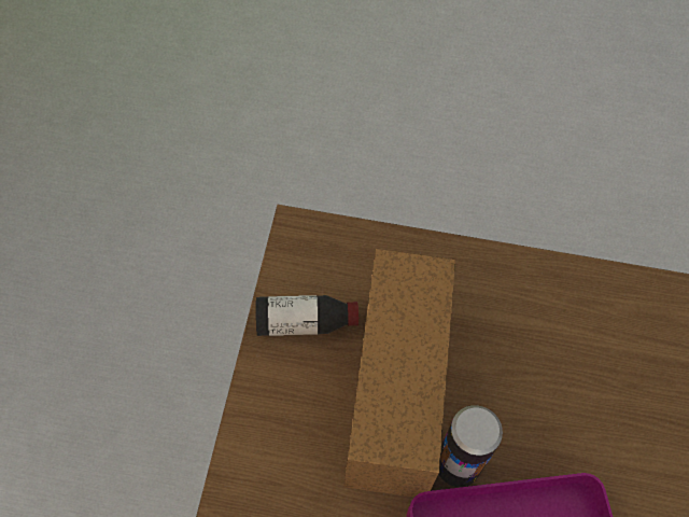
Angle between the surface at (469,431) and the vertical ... 90°
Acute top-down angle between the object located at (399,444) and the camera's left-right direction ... 82°
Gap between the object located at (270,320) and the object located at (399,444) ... 0.009 metres
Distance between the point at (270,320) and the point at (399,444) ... 0.235 metres
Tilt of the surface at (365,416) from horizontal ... 0°
